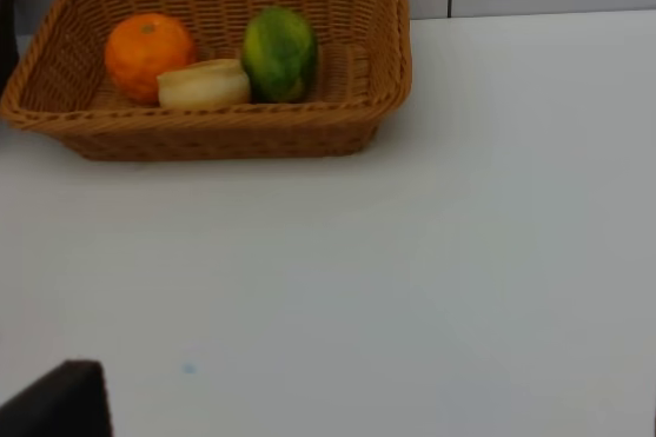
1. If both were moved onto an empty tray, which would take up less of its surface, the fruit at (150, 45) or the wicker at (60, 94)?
the fruit
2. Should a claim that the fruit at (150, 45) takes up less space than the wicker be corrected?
no
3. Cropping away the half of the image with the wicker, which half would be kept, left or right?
right
